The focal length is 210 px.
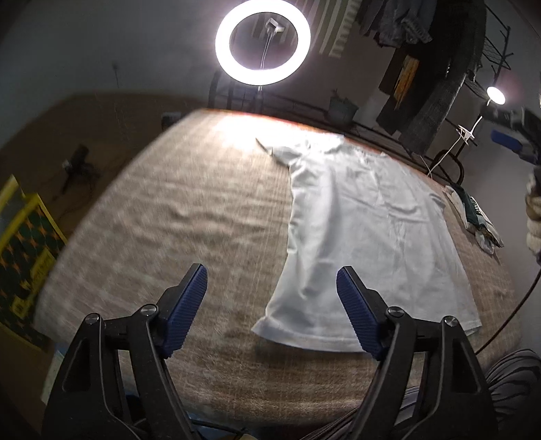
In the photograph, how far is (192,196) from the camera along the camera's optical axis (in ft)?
0.947

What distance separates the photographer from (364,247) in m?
0.282

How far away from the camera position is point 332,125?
90.1 cm

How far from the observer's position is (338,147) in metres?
0.469

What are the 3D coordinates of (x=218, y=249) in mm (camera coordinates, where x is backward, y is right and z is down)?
(-242, -61, 34)

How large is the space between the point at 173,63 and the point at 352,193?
1.497 m

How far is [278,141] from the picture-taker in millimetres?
432

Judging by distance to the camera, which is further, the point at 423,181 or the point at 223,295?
the point at 423,181

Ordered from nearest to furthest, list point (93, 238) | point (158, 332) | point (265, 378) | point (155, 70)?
point (158, 332) → point (265, 378) → point (93, 238) → point (155, 70)

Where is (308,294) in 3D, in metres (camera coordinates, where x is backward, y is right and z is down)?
(-0.217, 0.041, 0.080)

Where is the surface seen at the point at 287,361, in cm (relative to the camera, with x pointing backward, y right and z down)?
(-16.9, 1.6, 13.6)

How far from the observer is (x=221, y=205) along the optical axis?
0.288m

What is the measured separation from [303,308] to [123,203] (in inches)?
10.83

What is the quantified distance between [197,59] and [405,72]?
1221 mm

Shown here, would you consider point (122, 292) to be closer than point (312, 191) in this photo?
Yes

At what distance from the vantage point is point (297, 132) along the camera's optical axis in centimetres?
48.4

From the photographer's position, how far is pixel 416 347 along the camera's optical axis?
2.22 inches

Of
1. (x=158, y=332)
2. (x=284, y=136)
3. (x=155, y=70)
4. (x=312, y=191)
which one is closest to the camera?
(x=158, y=332)

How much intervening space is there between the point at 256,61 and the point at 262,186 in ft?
1.064

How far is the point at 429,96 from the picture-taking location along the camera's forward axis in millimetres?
584

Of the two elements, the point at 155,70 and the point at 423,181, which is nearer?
the point at 423,181

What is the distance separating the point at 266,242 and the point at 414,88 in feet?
3.164

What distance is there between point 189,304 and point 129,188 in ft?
0.899
